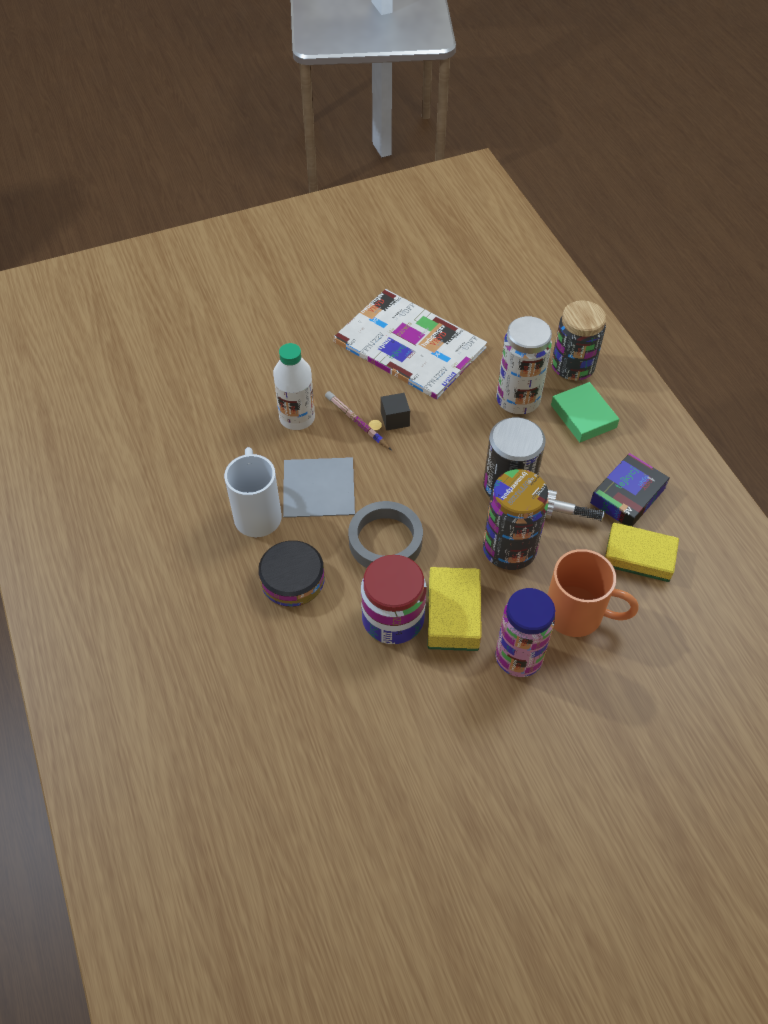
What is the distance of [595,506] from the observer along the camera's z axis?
54.11 inches

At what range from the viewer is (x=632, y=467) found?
4.527 ft

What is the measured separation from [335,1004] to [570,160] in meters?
2.714

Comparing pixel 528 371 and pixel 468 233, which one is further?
pixel 468 233

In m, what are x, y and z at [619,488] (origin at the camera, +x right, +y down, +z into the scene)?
(0.324, -0.032, 1.359)

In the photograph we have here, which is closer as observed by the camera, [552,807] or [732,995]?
[732,995]

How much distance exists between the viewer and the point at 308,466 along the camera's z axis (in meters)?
1.412

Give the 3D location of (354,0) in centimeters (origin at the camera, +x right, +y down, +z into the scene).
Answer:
(-8.3, -143.9, 277.5)

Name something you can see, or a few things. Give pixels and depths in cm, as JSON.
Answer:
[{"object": "box", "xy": [629, 490], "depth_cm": 135.7}]

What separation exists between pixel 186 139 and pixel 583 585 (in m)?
2.447

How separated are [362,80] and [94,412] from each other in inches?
91.53

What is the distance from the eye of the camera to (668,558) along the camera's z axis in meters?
1.296

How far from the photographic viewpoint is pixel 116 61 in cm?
341.8

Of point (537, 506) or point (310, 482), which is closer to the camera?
point (537, 506)

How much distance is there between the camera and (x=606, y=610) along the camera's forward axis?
4.105 feet

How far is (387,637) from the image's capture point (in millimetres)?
1234

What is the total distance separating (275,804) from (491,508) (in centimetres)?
44.1

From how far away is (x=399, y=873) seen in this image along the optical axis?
109.3 centimetres
